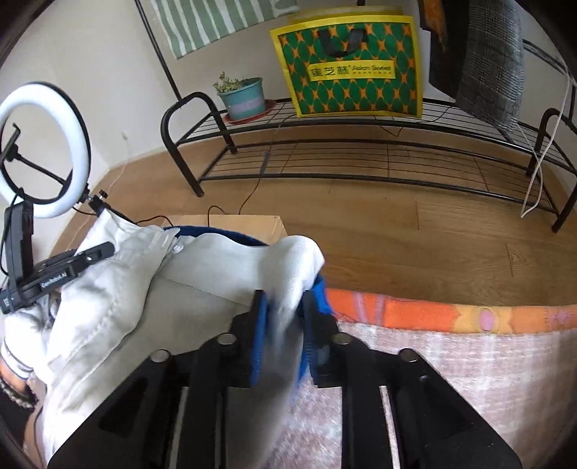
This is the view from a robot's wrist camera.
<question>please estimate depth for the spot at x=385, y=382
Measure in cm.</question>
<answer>about 6.3 centimetres</answer>
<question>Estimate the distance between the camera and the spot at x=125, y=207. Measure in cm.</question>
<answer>about 103.9 centimetres</answer>
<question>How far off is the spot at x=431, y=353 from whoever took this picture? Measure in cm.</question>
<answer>about 9.9 centimetres</answer>
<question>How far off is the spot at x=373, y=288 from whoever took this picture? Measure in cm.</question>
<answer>about 45.1 centimetres</answer>
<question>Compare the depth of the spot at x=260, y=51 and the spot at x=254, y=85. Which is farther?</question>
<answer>the spot at x=260, y=51</answer>
